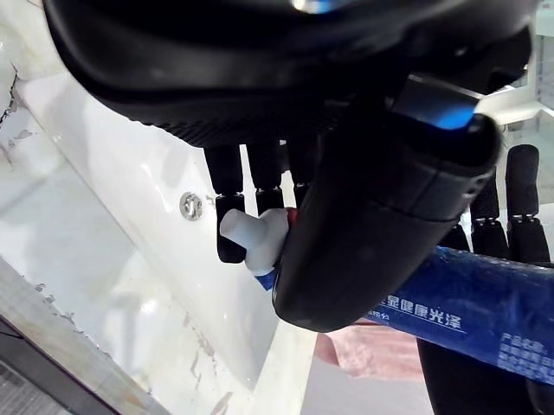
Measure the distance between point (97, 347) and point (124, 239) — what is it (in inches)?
3.91

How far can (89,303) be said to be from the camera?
23.2cm

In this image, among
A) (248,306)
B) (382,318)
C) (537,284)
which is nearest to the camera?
(537,284)

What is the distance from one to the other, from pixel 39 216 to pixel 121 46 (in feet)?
0.704

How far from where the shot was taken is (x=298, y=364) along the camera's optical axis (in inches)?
23.34

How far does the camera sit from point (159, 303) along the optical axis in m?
0.298

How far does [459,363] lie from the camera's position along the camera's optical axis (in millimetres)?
147

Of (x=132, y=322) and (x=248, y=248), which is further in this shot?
(x=132, y=322)

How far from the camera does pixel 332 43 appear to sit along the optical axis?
0.061 m

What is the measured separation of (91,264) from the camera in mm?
238

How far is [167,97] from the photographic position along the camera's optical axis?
8.1 centimetres

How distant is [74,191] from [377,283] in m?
0.272

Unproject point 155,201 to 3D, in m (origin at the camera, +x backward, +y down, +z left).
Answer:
(-0.351, -0.021, 0.178)

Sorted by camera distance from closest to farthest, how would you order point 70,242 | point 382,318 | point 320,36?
point 320,36, point 382,318, point 70,242

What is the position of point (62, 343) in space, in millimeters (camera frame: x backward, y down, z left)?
(-212, 102, 183)

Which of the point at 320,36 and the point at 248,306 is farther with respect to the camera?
the point at 248,306

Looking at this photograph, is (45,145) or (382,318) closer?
(382,318)

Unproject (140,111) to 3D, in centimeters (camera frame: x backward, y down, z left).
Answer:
(-8.5, -3.4, 4.8)

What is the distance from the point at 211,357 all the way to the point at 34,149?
306mm

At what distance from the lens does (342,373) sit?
855mm

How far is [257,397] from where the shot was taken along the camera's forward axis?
44.5 centimetres

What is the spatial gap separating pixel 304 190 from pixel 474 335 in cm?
9.9

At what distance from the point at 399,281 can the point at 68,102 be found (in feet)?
1.024
